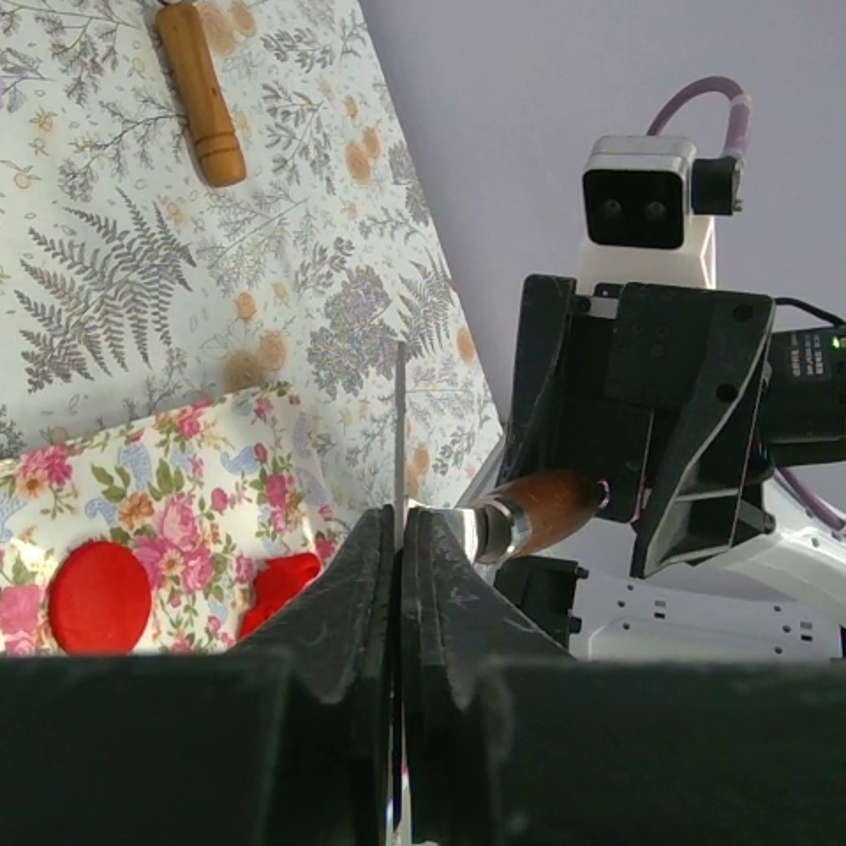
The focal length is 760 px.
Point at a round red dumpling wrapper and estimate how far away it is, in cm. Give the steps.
Position in the image: (101, 589)
Edge pixels: (50, 597), (150, 597)
Apparent size = 150 - 50 = 100 px
True size ≈ 5.6 cm
Depth = focal length × true size / apparent size = 760 × 5.6 / 100 = 42.6 cm
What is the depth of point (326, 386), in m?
0.619
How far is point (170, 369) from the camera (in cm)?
47.9
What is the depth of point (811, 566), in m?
0.450
